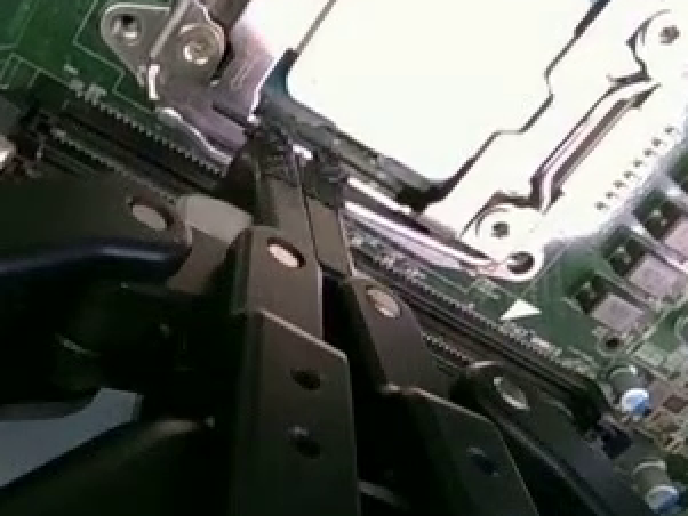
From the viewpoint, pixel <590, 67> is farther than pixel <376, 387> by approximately 6.4 cm.
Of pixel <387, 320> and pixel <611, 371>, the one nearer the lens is pixel <387, 320>.
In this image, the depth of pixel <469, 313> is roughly 20.1 cm.
